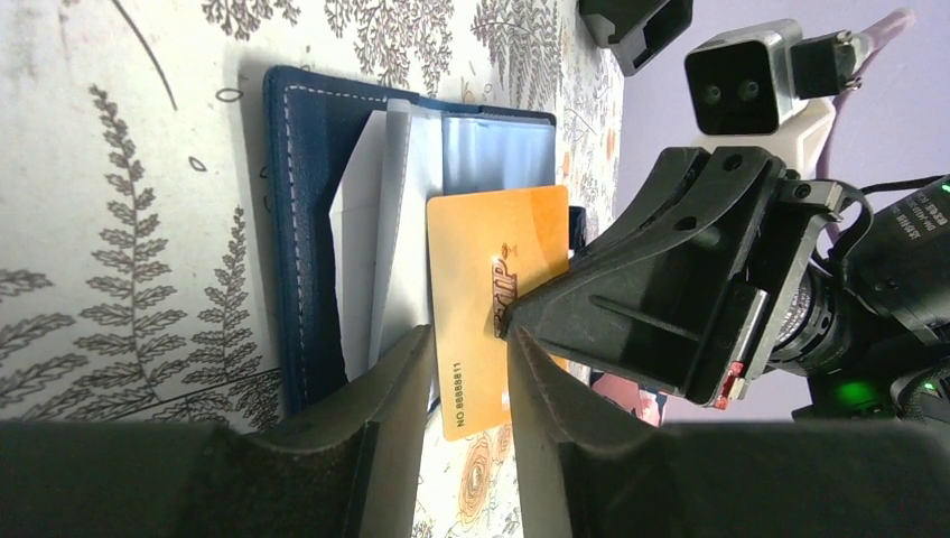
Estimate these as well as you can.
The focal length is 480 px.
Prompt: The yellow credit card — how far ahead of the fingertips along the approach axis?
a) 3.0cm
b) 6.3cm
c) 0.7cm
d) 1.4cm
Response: a) 3.0cm

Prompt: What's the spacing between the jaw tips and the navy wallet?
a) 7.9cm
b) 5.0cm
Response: a) 7.9cm

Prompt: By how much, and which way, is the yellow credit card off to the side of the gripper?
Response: 0.8cm to the right

